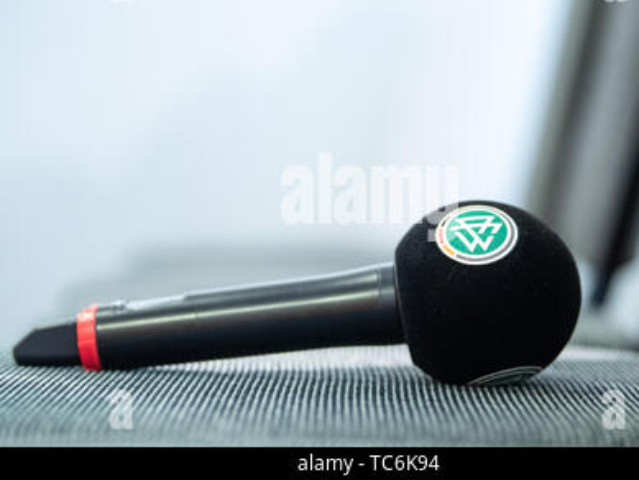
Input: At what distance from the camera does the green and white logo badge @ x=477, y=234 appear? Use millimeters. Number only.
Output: 631
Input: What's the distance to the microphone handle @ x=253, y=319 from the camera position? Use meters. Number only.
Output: 0.67
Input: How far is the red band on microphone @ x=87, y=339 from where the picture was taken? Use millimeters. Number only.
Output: 694
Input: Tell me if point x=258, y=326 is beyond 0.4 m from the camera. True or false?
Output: true
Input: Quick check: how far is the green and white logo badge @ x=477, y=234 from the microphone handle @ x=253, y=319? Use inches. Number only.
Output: 5
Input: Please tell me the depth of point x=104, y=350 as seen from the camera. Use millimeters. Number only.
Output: 689
